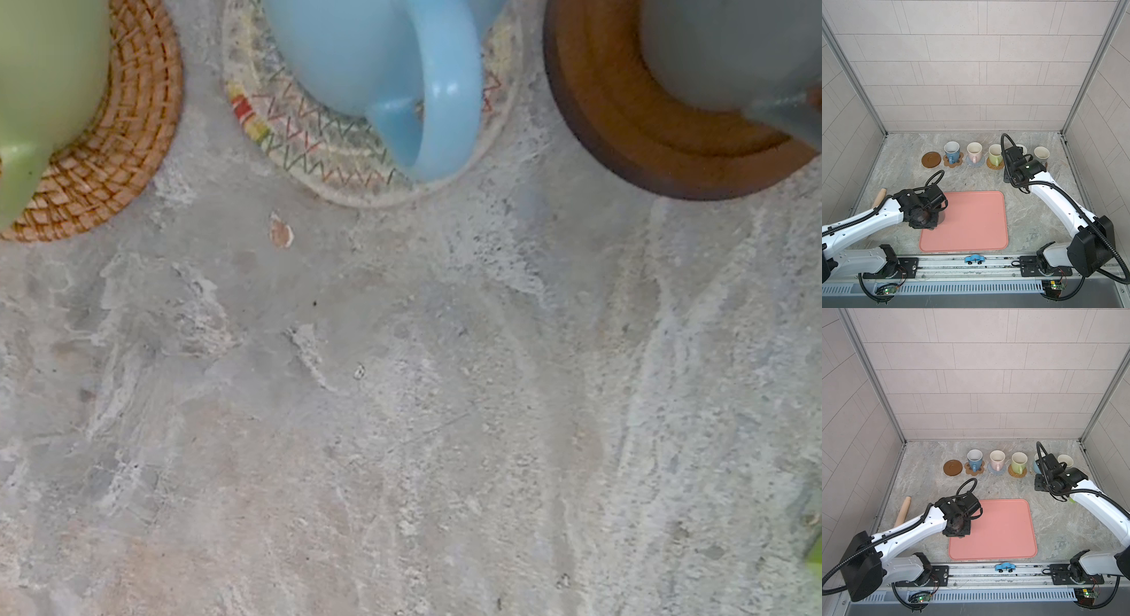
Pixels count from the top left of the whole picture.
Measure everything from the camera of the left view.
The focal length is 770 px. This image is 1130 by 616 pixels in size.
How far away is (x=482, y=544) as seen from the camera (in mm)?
264

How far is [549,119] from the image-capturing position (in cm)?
30.0

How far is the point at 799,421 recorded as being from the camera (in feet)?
0.954

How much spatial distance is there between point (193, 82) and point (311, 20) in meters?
0.087

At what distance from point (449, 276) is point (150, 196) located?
0.110 m

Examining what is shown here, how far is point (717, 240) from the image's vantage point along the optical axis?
30.0 cm

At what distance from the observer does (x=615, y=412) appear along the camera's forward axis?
281 millimetres

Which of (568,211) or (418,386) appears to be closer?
(418,386)

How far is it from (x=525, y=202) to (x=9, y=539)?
8.32 inches

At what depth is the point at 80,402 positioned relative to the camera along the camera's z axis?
0.253 metres

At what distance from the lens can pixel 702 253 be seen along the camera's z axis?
298 millimetres

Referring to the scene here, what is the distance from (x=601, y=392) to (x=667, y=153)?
0.252 feet

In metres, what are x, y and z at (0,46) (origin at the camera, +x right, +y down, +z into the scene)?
(-0.103, -0.061, 0.189)

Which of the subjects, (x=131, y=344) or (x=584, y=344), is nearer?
(x=131, y=344)

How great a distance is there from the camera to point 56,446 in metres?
0.248

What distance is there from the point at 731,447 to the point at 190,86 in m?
0.223

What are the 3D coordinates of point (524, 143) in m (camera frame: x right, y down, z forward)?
(0.036, -0.052, 0.297)

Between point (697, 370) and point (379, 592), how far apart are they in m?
0.131

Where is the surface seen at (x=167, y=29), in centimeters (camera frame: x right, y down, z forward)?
(-8.9, -9.1, 28.0)

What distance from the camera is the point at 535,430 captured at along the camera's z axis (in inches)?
10.86
